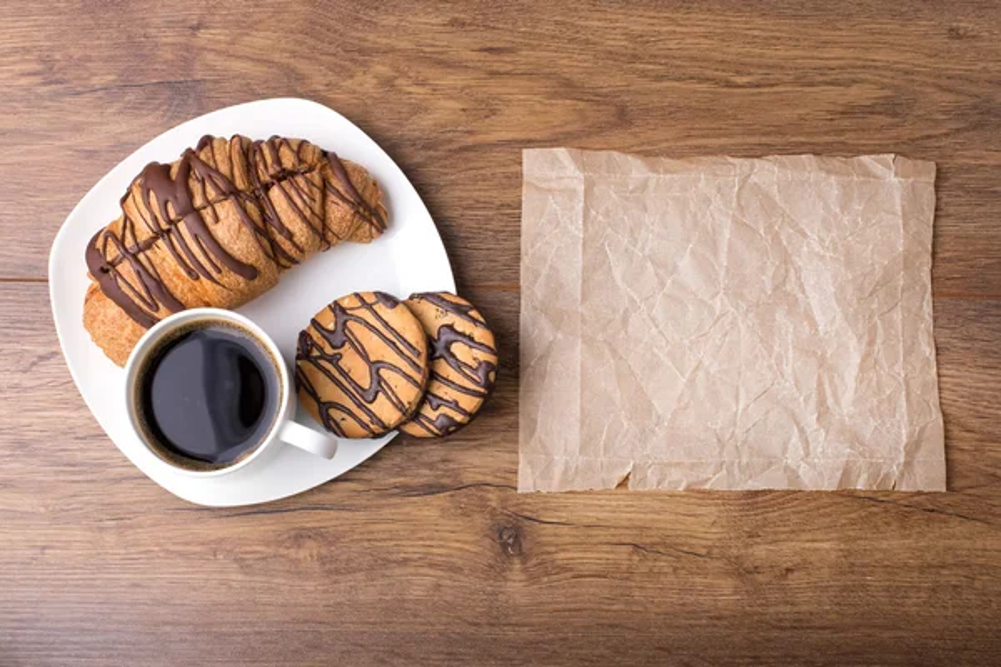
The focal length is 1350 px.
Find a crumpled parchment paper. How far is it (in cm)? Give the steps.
Position in the image: (726, 322)
Edges: (523, 312), (930, 332)
Apparent size = √((930 − 523)² + (332 − 312)²) = 407 px
True size ≈ 22.3 cm
Depth = focal length × true size / apparent size = 1350 × 22.3 / 407 = 74.0 cm
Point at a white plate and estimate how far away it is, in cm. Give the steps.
Position in the image: (272, 309)
Edges: (112, 439), (382, 152)
Apparent size = √((382 − 112)² + (439 − 152)²) = 394 px
True size ≈ 20.8 cm
Depth = focal length × true size / apparent size = 1350 × 20.8 / 394 = 71.3 cm
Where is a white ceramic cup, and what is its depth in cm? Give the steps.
Position in the image: (281, 376)
Edges: (135, 346), (336, 451)
Apparent size = √((336 − 135)² + (451 − 346)²) = 227 px
True size ≈ 10.9 cm
Depth = focal length × true size / apparent size = 1350 × 10.9 / 227 = 64.8 cm
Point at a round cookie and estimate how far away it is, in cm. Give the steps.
Position in the image: (362, 366)
Edges: (342, 436), (381, 292)
Apparent size = √((381 − 342)² + (436 − 292)²) = 149 px
True size ≈ 7.6 cm
Depth = focal length × true size / apparent size = 1350 × 7.6 / 149 = 68.9 cm
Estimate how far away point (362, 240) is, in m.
0.702
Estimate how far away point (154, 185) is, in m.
0.671
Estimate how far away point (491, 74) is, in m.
0.749
